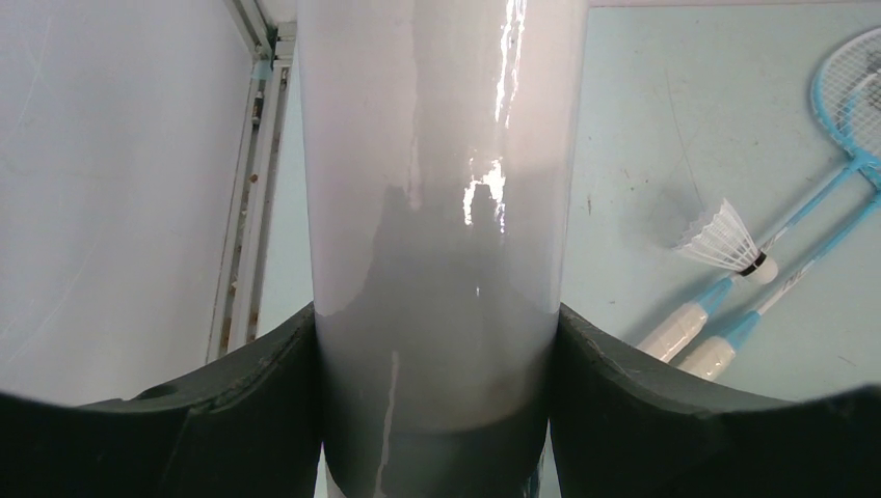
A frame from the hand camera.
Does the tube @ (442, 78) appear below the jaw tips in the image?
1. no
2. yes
1
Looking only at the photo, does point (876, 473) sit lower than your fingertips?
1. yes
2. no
1
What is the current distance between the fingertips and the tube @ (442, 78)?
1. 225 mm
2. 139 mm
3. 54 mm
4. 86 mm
4
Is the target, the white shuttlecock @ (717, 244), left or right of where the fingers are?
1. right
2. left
1
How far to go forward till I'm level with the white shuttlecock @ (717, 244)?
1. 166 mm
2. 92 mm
1
